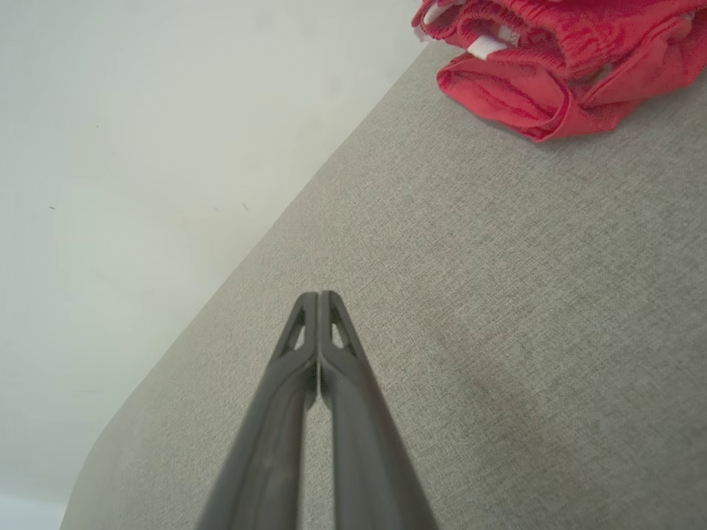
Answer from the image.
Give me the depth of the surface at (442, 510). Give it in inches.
5.4 inches
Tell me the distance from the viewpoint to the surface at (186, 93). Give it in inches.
20.7 inches
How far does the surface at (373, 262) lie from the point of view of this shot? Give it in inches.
9.6 inches
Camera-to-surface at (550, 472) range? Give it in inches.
4.9 inches
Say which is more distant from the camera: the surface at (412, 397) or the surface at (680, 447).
the surface at (412, 397)
